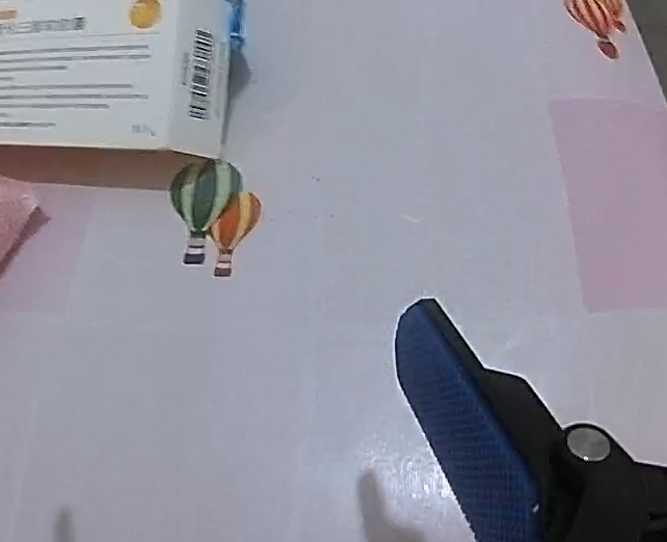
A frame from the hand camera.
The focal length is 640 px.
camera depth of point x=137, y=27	0.237 m
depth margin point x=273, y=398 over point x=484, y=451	0.124 m
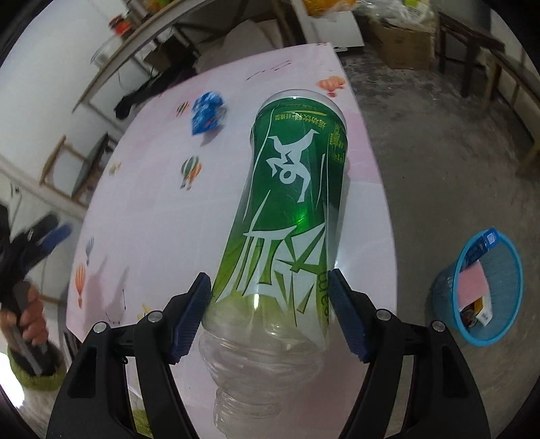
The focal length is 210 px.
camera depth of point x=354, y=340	0.068 m
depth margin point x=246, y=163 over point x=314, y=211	0.111 m
